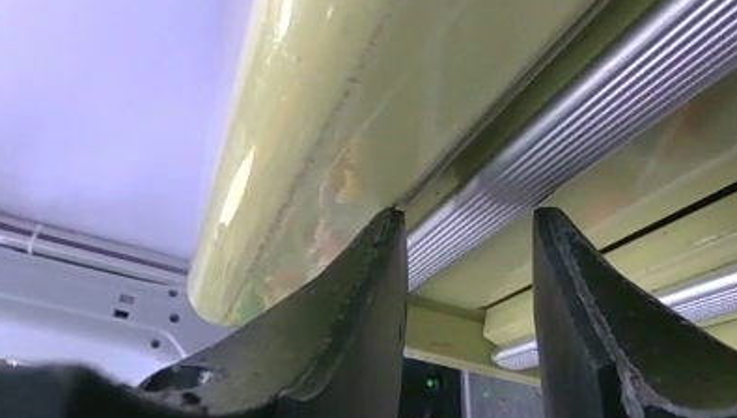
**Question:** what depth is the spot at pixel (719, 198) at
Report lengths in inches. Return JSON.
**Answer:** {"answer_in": 5.9}

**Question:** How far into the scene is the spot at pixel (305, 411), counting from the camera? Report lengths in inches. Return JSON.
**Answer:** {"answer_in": 2.5}

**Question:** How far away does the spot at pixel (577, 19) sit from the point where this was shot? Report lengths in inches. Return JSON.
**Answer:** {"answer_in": 3.2}

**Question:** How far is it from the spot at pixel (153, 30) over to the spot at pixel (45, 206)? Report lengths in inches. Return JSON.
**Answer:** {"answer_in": 9.3}

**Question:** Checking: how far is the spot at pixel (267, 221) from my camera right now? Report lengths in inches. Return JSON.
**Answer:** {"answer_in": 6.4}

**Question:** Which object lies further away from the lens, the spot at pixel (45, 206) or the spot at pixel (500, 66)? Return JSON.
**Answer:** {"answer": "spot at pixel (45, 206)"}

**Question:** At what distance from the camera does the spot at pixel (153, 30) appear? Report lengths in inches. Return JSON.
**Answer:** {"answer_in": 28.4}

